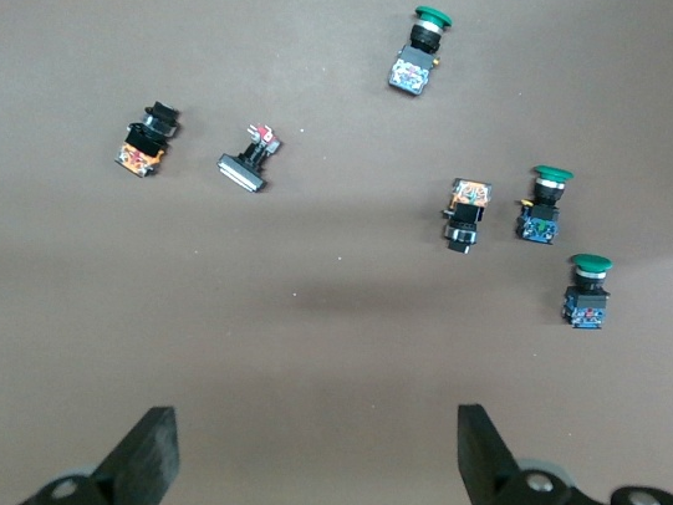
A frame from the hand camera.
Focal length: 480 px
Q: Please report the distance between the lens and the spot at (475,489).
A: 4.9 in
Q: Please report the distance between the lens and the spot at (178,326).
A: 22.7 in
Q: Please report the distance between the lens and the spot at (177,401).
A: 23.6 in
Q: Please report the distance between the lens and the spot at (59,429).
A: 24.3 in
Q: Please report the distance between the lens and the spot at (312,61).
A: 19.6 in
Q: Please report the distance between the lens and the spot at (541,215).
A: 19.7 in
